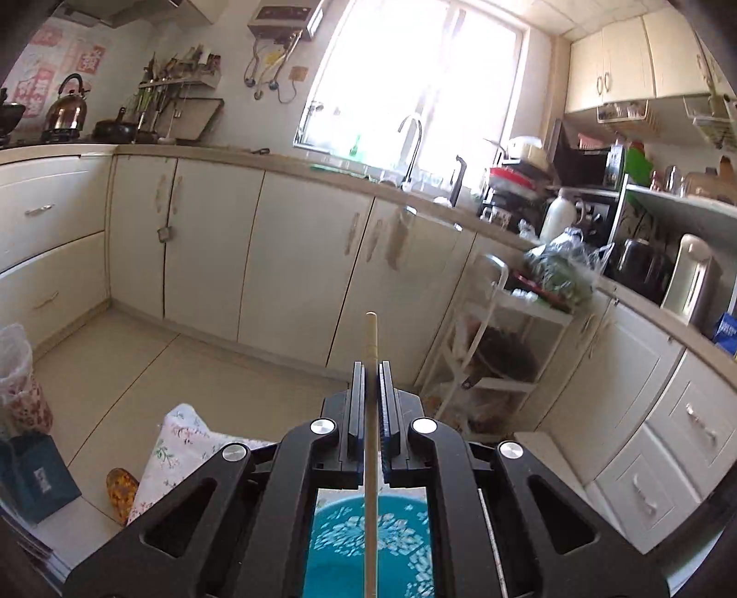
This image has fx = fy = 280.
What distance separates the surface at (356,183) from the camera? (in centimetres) About 84.5 cm
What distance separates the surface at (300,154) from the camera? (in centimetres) About 128.4 cm
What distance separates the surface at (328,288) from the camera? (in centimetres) About 97.4 cm
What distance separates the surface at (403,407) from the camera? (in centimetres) About 9.8 cm
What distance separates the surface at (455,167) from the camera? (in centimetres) About 137.3 cm
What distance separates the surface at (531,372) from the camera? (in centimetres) About 89.4 cm
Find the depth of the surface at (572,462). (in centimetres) About 58.5 cm
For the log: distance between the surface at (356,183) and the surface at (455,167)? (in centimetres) About 81.6 cm
